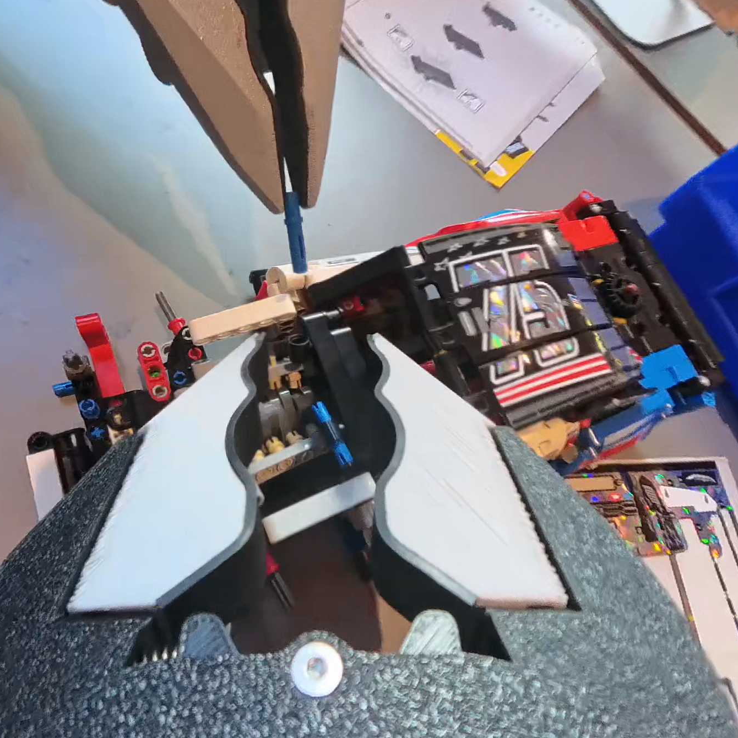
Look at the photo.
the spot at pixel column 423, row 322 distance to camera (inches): 6.0
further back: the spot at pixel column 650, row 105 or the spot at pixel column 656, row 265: spot at pixel column 650, row 105
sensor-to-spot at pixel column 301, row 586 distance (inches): 6.7
